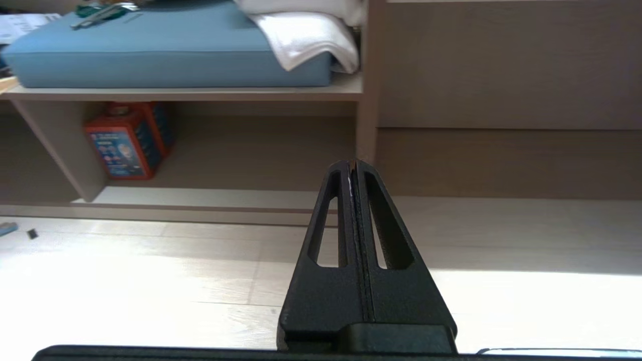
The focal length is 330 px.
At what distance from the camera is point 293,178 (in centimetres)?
101.1

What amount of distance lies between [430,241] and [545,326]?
0.32 meters

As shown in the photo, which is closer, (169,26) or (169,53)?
(169,53)

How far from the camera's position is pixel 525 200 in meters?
1.01

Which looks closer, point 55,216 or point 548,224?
point 548,224

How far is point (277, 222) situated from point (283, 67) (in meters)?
0.46

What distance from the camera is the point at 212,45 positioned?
0.68 metres

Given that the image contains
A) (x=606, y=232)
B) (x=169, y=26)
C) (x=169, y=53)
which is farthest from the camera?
(x=606, y=232)

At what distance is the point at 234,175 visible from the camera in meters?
1.03

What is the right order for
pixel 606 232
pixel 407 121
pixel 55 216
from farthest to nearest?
pixel 407 121 > pixel 55 216 > pixel 606 232

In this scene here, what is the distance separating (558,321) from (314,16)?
0.87 meters

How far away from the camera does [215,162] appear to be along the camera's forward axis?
1081 mm

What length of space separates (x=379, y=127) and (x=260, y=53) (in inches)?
28.97

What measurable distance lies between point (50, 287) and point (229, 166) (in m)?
0.57

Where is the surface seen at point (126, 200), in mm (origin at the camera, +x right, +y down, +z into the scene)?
(-576, 58, 970)

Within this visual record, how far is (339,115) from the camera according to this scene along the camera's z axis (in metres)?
1.25

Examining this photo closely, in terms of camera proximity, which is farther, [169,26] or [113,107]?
[113,107]

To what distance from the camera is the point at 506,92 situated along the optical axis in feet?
3.87

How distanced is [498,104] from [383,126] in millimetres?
425

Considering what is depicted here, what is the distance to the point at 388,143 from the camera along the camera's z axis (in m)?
1.24

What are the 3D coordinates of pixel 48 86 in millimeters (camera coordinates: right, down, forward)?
(-614, -213, 739)

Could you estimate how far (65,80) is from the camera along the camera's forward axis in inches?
28.62

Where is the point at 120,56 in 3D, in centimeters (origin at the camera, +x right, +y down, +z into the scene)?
(-42.1, -26.1, 68.8)
